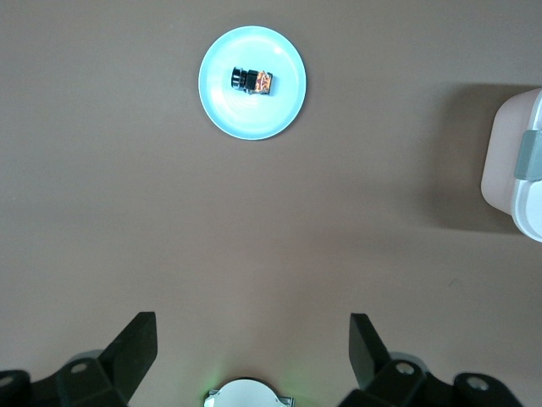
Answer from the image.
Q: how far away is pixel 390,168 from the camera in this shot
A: That's 0.59 metres.
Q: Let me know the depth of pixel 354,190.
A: Maybe 0.60 metres.
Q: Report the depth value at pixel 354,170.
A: That's 0.60 metres.
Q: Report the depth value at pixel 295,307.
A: Estimated at 0.66 metres.
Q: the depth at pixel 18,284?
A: The depth is 0.69 metres.
